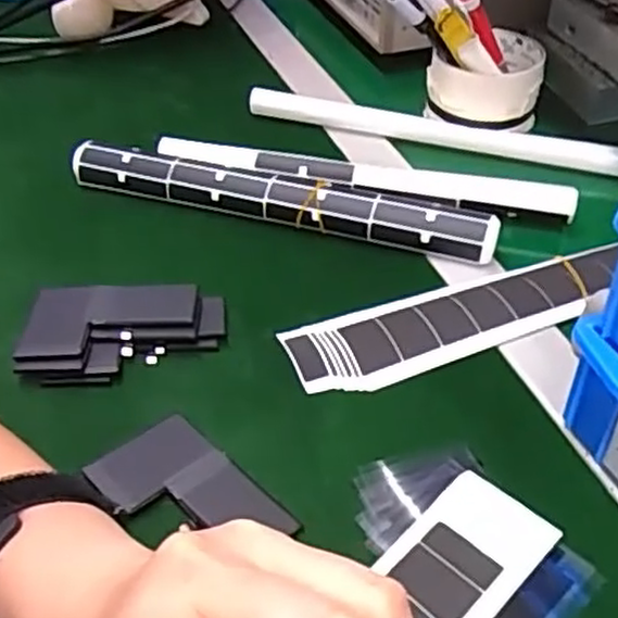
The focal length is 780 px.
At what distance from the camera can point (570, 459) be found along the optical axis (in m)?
0.39

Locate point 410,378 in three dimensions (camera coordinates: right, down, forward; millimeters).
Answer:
(55, 38, 431)

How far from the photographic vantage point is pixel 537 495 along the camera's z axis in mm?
371

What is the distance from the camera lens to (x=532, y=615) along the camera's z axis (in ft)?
1.07

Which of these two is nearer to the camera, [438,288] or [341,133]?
[438,288]

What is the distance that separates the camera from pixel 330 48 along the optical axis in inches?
31.05

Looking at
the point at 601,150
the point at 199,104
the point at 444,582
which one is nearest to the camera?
the point at 444,582

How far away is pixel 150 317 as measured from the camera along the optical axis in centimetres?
43.6

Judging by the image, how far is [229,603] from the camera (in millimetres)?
175

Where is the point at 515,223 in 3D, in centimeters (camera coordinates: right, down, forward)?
(14.1, -5.8, 54.3)

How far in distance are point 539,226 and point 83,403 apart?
324 millimetres

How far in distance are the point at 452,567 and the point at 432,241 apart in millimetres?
223

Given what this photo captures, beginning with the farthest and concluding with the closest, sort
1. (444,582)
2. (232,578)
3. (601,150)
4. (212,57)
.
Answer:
1. (212,57)
2. (601,150)
3. (444,582)
4. (232,578)

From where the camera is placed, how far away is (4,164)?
1.943ft

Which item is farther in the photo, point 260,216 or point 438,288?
point 260,216

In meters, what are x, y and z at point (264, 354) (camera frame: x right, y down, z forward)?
(-0.026, 0.026, 0.445)

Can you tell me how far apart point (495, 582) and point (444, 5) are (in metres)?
0.41

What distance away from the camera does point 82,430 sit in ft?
1.37

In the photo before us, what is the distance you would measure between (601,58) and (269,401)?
0.43m

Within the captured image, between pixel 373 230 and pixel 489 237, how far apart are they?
0.07 m

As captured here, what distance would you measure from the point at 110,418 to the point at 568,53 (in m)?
0.50

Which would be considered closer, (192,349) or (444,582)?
(444,582)

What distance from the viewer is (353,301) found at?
465mm
